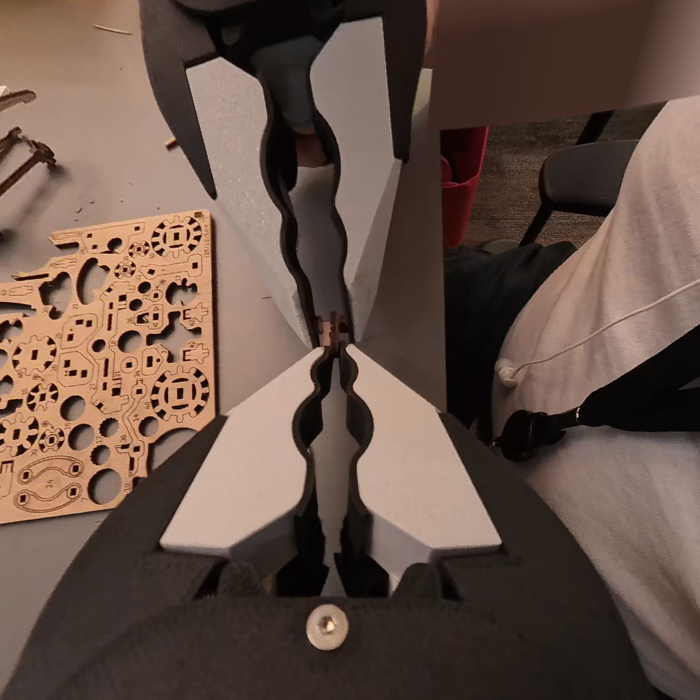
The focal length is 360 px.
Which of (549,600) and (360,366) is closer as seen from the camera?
(549,600)

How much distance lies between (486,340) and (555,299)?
91mm

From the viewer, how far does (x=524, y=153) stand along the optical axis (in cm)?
119.9

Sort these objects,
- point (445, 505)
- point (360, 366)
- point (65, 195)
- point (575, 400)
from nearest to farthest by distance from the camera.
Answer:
1. point (445, 505)
2. point (360, 366)
3. point (575, 400)
4. point (65, 195)

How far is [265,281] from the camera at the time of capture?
0.460 ft

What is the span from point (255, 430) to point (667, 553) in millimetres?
166

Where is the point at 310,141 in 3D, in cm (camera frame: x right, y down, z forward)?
(-1.9, -9.8, 17.9)

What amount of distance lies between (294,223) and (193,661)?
0.427 feet

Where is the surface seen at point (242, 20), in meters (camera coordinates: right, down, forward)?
(-0.035, -0.106, 0.124)

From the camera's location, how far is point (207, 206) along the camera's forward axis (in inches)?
8.94

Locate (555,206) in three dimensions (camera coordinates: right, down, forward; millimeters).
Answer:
(204, -140, 376)

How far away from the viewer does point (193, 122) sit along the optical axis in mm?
127

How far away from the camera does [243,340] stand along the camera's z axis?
0.191 m

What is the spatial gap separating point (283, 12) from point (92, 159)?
0.192 m

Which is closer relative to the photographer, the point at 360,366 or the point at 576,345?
the point at 360,366

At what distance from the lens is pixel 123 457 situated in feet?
0.536

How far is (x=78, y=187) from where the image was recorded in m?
0.234

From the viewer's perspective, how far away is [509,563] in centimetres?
6.0

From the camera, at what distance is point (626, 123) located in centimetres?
122.0

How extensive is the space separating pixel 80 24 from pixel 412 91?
0.342 meters

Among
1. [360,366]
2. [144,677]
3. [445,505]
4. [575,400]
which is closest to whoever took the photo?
[144,677]

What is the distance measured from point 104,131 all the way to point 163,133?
0.139ft

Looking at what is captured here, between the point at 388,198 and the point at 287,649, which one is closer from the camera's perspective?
the point at 287,649
